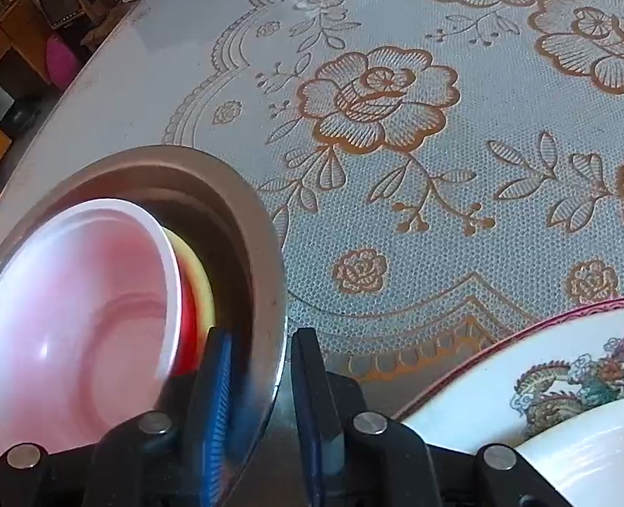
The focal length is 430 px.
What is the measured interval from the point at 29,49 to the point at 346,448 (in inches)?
118.23

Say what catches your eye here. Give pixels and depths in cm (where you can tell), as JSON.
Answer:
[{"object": "steel basin", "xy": [264, 270], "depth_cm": 12.2}, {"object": "pale pink bowl", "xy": [75, 326], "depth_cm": 17.1}, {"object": "floral lace cloth", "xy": [515, 74]}, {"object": "yellow bowl", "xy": [201, 291], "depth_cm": 13.1}, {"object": "decorated plate", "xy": [620, 360]}]

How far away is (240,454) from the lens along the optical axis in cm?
9.8

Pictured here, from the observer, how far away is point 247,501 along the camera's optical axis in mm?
138

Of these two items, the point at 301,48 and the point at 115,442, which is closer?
the point at 115,442

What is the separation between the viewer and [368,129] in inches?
8.13

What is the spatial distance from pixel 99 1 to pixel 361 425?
8.451 ft

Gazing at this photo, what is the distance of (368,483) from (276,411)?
8.8 cm

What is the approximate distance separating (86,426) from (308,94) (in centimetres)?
20.8

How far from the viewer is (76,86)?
0.382 meters

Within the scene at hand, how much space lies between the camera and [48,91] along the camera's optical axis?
2.354m

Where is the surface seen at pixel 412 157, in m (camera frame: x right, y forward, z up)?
(0.046, 0.189, 0.043)

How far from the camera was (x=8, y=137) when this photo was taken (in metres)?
2.224

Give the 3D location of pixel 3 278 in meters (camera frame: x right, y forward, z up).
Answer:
(-0.134, 0.152, -0.013)

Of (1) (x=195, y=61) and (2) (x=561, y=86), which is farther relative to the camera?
(1) (x=195, y=61)

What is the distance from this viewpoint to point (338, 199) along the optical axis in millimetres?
191

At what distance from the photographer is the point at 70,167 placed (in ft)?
0.967

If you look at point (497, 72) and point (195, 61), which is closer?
point (497, 72)
